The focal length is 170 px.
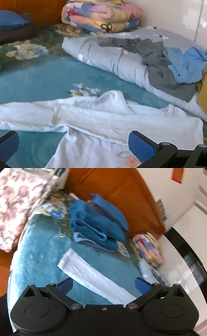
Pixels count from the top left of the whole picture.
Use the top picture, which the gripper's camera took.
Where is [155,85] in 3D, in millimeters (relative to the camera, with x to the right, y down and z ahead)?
(155, 4, 490)

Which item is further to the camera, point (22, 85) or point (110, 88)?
point (110, 88)

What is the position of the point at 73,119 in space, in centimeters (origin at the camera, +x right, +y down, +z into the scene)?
(-6.7, 8.0, 38.0)

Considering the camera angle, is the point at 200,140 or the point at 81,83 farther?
the point at 81,83

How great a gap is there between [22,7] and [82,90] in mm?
831

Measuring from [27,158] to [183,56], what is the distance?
59.2 centimetres

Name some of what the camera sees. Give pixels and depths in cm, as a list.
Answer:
- teal bed cover [35,82]: 51.5 cm
- pale quilt [111,61]: 61.6 cm
- white wall [168,13]: 162.3 cm
- white shirt [90,157]: 29.7 cm

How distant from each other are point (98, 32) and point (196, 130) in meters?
0.924

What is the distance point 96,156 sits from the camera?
0.989 ft

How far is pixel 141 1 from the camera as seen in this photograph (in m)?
1.743

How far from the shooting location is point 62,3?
48.46 inches

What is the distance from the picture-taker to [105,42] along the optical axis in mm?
722

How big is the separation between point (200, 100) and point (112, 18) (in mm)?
810

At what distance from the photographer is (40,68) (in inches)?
23.70

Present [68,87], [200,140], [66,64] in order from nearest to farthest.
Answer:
[200,140]
[68,87]
[66,64]

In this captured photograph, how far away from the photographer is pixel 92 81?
56.9 cm

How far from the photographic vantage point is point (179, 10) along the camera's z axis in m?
1.546

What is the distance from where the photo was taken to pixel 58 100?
0.436 metres
